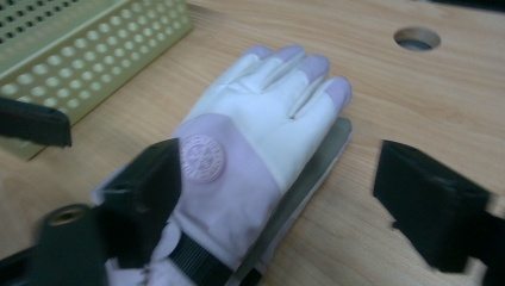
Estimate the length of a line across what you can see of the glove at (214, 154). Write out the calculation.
Real size ≈ 7.8 cm
Edge pixels: (177, 130), (279, 198)
Size in the image = √((279 − 177)² + (198 − 130)²) = 123 px
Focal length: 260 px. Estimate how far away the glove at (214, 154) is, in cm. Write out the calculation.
Distance from the camera = focal length × real size / size in the image = 260 × 7.8 / 123 = 16.5 cm
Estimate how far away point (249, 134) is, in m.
0.163
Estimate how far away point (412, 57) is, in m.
0.288
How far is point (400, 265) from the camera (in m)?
0.173
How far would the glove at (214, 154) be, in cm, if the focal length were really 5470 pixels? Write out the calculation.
Distance from the camera = focal length × real size / size in the image = 5470 × 7.8 / 123 = 346.9 cm
